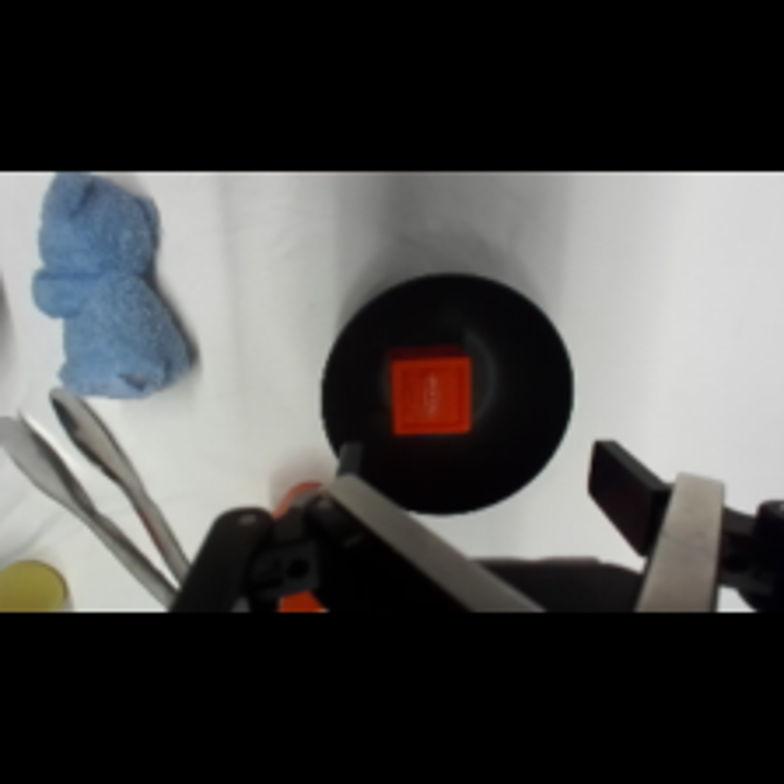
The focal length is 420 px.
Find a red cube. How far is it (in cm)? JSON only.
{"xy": [432, 393], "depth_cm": 30.2}
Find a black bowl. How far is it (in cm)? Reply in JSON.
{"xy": [526, 358], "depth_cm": 31.9}
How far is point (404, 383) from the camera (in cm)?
30.0
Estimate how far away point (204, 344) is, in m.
0.334
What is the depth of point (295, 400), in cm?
34.8
